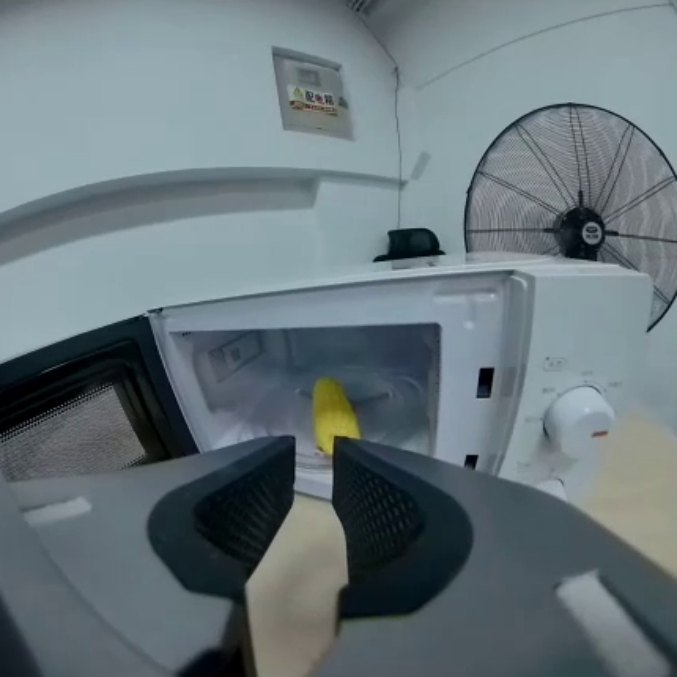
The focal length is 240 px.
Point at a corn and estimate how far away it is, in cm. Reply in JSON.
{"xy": [332, 413], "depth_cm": 26.3}
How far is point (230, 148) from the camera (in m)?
0.82
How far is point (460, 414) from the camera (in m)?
0.15
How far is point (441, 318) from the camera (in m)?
0.14
